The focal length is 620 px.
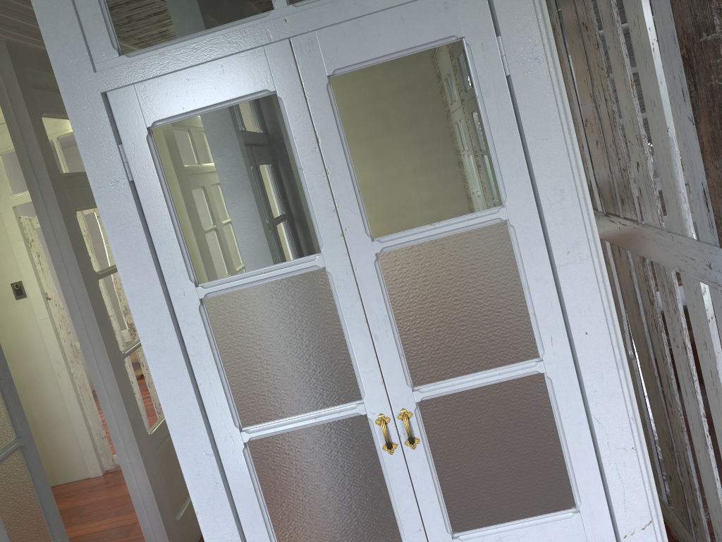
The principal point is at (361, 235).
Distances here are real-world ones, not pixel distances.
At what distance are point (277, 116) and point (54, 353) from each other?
396cm

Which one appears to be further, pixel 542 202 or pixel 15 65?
pixel 15 65

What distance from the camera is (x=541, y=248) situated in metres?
1.65

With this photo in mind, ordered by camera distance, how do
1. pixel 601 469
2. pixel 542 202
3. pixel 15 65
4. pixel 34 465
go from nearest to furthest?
1. pixel 542 202
2. pixel 601 469
3. pixel 34 465
4. pixel 15 65

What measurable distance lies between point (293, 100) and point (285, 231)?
0.35 m

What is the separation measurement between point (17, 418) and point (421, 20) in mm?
2010

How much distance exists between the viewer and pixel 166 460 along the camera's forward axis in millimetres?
3432

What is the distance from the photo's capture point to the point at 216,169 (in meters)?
1.69

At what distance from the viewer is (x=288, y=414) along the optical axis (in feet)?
5.80

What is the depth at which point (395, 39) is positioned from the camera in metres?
1.60

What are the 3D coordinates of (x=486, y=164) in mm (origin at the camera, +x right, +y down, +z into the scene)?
(329, -189, 1642)

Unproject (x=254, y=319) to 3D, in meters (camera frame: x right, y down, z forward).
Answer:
(-0.30, 0.23, 1.74)

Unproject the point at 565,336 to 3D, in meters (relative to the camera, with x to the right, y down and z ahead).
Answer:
(0.55, 0.27, 1.67)

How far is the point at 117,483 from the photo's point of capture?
4653 millimetres

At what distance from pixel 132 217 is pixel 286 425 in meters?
0.71

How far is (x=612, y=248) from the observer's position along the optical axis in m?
2.42

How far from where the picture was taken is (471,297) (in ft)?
5.55

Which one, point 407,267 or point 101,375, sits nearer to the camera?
point 407,267

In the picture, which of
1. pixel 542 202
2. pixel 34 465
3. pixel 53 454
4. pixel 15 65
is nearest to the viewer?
pixel 542 202

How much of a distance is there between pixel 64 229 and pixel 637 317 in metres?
2.54

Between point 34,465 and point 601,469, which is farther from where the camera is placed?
point 34,465

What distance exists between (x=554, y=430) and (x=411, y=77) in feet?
3.40

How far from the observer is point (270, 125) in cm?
166
